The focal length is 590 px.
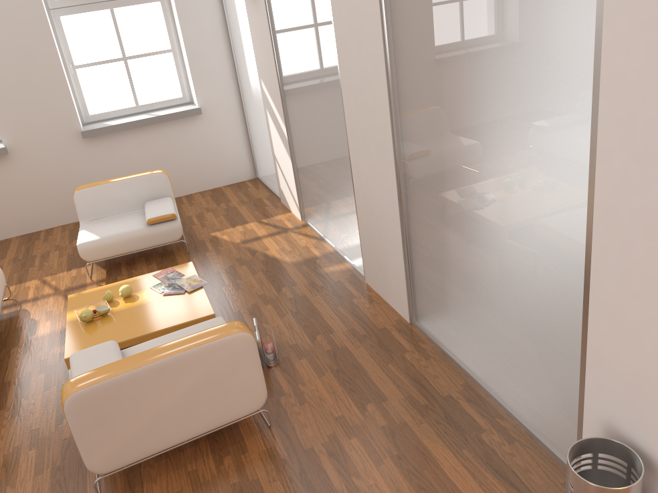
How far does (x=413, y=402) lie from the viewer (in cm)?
321

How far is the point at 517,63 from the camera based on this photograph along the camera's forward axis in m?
2.25

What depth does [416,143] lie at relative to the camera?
126 inches

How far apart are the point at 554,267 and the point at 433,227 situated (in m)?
0.97

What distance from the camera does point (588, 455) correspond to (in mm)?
2466

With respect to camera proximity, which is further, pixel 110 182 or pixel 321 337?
pixel 110 182

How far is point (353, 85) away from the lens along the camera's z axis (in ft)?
12.3

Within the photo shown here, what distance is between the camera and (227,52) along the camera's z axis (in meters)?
6.81

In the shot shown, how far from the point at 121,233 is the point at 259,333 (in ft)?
7.32

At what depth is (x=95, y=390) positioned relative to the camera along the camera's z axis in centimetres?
263

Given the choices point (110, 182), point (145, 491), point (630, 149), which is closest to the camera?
point (630, 149)

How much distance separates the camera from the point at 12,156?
6.38 m

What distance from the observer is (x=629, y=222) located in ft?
6.29

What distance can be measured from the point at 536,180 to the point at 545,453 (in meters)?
1.31

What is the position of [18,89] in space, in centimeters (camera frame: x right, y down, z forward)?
(-325, -164, 619)

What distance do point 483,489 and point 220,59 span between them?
563 cm

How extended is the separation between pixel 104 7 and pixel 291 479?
572 cm

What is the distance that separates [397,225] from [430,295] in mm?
482

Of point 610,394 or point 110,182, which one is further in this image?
point 110,182

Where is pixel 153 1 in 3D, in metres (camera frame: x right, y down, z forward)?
(-1.97, -2.75, 6.66)

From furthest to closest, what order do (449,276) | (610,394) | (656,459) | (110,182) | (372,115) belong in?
(110,182) → (372,115) → (449,276) → (610,394) → (656,459)

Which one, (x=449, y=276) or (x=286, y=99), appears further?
(x=286, y=99)

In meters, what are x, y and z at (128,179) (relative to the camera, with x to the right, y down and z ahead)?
(-1.95, -0.65, 5.73)
